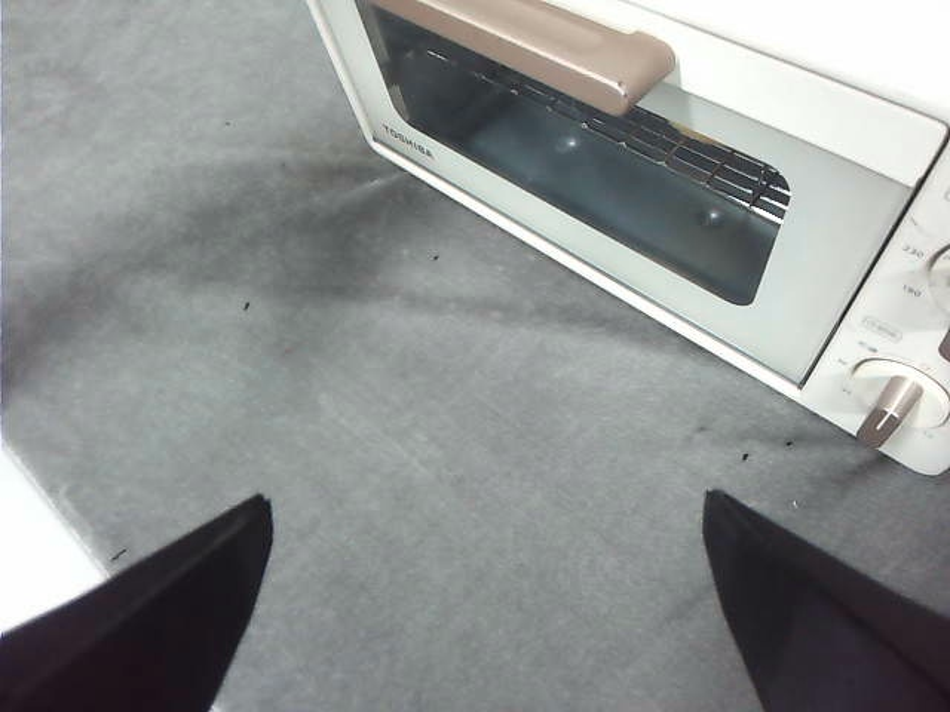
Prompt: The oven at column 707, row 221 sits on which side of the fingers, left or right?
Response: Easy: right.

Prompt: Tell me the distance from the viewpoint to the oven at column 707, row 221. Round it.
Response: About 15 inches from the camera.

